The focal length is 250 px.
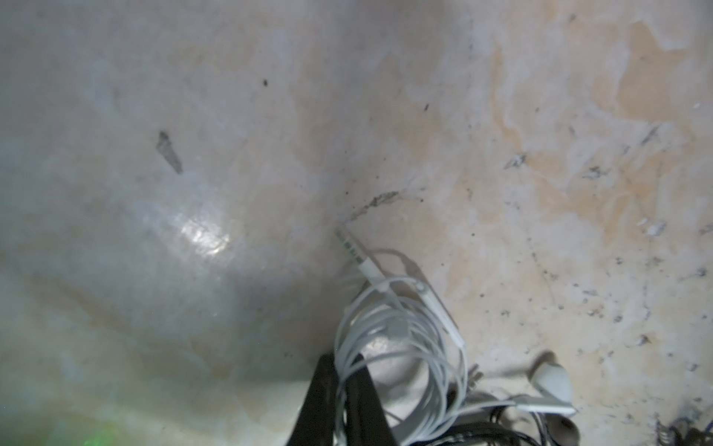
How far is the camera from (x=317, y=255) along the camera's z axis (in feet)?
0.280

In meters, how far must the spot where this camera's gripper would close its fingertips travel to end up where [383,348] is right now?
0.016

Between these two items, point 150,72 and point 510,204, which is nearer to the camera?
point 150,72

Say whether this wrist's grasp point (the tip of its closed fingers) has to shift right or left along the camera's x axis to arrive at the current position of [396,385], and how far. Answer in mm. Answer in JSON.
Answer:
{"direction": "right", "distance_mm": 22}

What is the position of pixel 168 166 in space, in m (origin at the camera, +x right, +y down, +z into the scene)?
(-0.050, -0.016, 0.071)

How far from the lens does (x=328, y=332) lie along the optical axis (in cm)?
9.2

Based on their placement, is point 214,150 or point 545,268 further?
point 545,268

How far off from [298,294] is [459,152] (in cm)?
7.3

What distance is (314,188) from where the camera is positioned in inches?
3.17

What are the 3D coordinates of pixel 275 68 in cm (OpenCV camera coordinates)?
(-2.0, -4.2, 7.1)

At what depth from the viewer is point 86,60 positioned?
0.063 metres

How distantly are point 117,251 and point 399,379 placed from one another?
0.108 metres

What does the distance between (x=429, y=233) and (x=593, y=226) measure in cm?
7.7

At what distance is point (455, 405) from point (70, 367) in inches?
5.43

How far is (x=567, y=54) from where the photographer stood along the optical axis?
8.7 cm

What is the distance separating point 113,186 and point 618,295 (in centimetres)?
20.5

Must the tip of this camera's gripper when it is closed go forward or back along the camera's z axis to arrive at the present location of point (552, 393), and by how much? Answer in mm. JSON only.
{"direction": "forward", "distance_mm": 25}

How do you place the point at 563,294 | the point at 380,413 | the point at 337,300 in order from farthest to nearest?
the point at 563,294 > the point at 337,300 > the point at 380,413

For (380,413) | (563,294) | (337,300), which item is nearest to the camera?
(380,413)

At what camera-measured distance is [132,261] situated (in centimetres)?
7.5

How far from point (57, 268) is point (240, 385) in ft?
0.212

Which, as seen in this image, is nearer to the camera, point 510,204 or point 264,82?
point 264,82

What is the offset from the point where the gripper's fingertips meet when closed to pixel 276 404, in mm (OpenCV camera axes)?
(-26, 13, -1)

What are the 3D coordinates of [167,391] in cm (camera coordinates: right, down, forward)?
(-6.1, 5.4, 8.5)

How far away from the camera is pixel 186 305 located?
0.264 ft

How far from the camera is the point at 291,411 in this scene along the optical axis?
0.097m

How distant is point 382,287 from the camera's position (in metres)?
0.090
